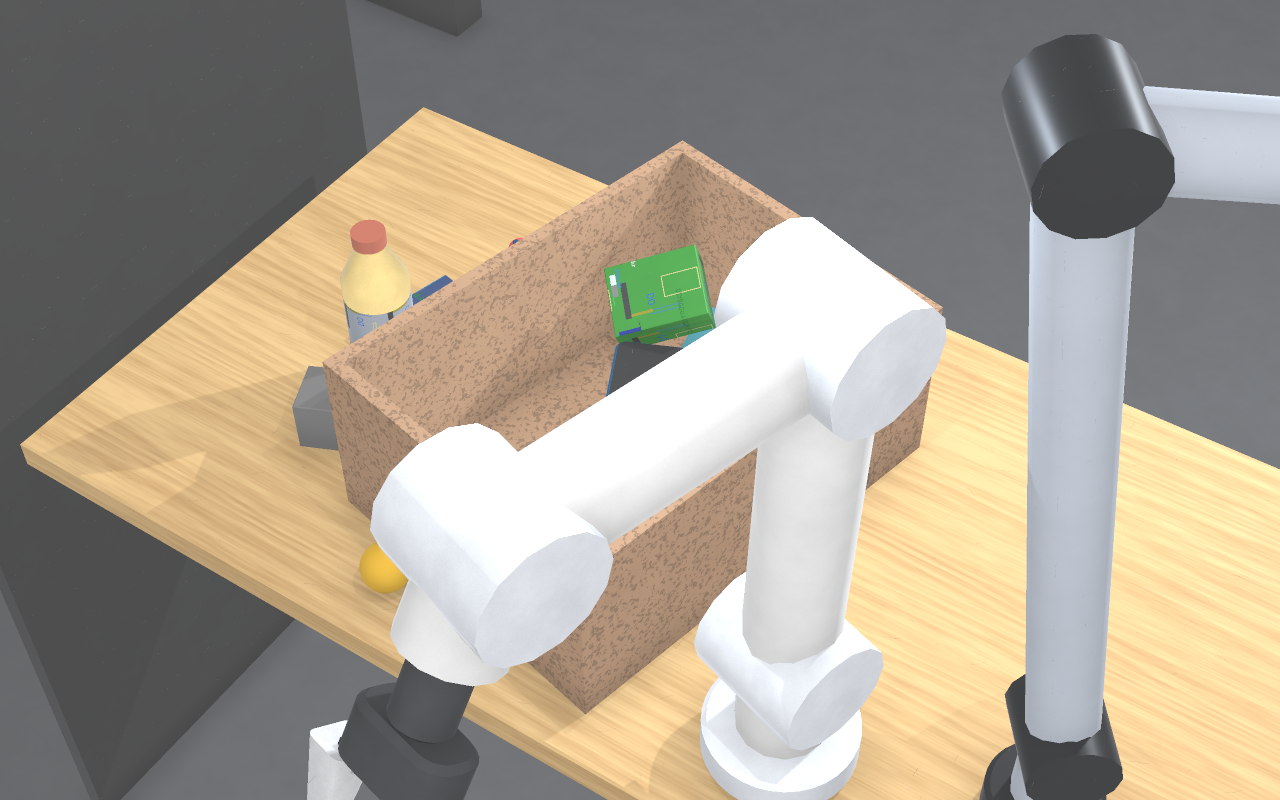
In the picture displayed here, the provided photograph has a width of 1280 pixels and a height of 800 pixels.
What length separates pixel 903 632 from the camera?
1.431m

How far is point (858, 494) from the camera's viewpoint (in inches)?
43.96

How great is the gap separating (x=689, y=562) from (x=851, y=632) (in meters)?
0.168

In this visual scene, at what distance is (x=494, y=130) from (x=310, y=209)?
126.8 cm

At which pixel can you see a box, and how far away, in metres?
(659, 297), 1.524 metres

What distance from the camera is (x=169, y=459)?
1.559 m

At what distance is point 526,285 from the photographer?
1.522 meters

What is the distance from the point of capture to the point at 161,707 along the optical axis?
2.136 m

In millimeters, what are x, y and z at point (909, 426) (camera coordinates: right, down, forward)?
(231, 23, 1527)

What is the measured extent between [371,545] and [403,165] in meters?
0.531

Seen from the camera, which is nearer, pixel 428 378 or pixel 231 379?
pixel 428 378

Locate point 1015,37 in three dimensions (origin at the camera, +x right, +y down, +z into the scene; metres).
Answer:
(0.677, -0.653, 3.209)

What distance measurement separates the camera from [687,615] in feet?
4.638

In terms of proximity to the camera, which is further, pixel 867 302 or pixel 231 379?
pixel 231 379

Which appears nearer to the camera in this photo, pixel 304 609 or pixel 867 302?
pixel 867 302

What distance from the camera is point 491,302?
1.499 meters

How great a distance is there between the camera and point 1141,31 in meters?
3.221

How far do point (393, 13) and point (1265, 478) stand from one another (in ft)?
6.993
